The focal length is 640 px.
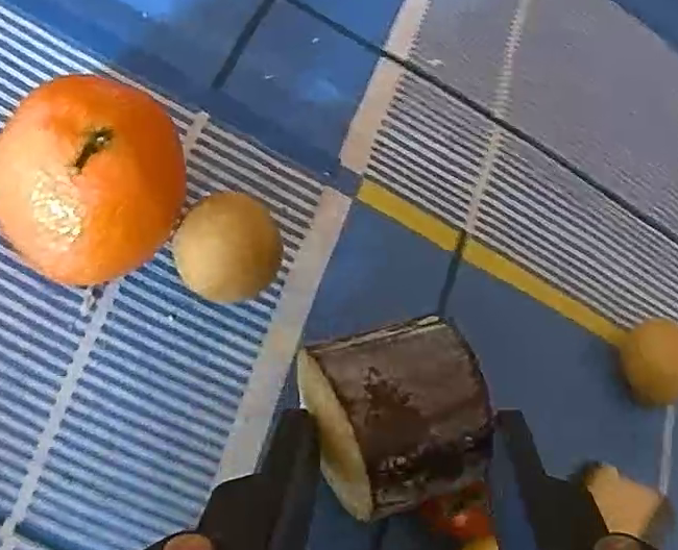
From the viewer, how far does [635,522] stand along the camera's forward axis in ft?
0.45

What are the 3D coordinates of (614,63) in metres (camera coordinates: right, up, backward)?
(0.112, 0.087, -0.235)

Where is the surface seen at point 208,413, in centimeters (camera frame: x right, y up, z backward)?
(-2.9, -3.0, -13.7)

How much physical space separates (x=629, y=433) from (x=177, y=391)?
136 millimetres

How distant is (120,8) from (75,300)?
79mm

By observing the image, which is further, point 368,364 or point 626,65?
point 626,65

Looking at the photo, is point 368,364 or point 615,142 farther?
point 615,142

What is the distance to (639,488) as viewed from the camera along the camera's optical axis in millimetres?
145

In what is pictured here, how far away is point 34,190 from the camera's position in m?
0.11

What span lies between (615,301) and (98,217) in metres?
0.16

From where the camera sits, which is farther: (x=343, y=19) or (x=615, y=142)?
(x=615, y=142)

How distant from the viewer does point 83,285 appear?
133 millimetres

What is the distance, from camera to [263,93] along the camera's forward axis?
0.17 metres

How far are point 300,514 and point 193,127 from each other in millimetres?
99

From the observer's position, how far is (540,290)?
18.4 centimetres

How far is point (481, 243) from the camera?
180 millimetres

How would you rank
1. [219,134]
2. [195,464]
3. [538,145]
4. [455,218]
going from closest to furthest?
1. [195,464]
2. [219,134]
3. [455,218]
4. [538,145]

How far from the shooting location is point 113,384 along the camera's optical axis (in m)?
0.13

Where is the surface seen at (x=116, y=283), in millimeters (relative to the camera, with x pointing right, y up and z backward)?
(-50, -2, -137)

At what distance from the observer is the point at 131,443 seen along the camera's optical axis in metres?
0.13

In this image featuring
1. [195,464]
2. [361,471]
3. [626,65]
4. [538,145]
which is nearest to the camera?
[361,471]

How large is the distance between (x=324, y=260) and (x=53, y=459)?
3.15 inches
